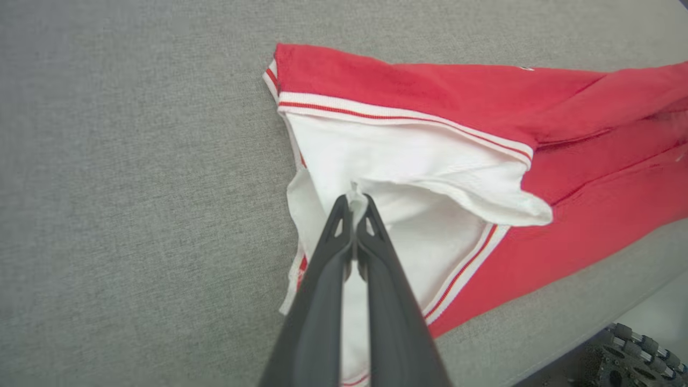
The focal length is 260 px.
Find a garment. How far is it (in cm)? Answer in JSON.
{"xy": [517, 163], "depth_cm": 16.4}
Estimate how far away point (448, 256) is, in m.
0.167
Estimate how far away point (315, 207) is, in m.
0.155
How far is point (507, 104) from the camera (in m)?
0.204
